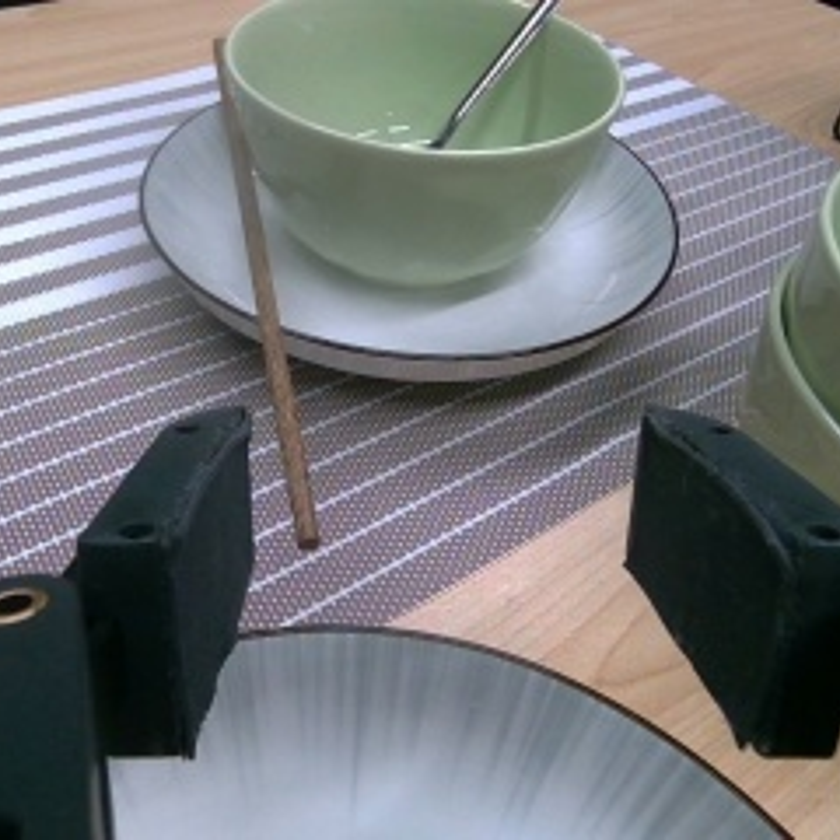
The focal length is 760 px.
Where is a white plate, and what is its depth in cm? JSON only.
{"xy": [502, 323], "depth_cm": 25.0}
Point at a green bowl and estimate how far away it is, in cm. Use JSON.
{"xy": [351, 71], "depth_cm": 27.5}
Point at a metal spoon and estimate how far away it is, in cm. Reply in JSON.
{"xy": [509, 50], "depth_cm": 26.0}
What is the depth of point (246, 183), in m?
0.239
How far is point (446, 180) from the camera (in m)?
0.198
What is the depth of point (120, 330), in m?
0.247
